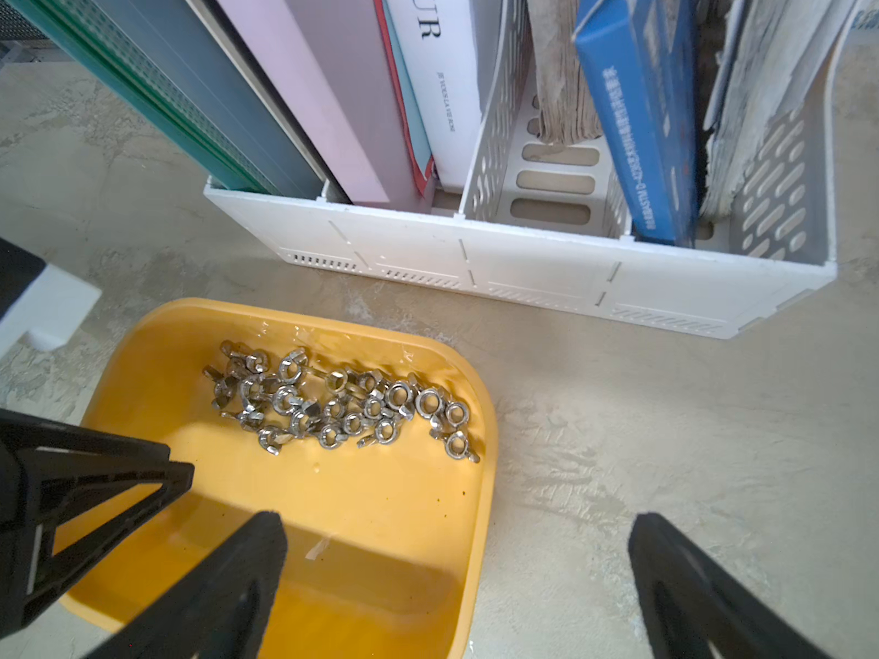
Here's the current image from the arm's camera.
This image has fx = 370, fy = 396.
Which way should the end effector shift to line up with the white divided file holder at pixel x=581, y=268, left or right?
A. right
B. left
A
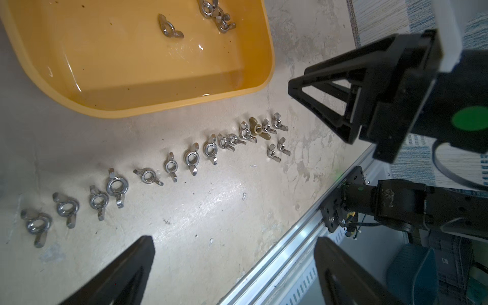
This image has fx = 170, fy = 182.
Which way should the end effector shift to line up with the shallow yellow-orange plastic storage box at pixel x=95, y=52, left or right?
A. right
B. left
B
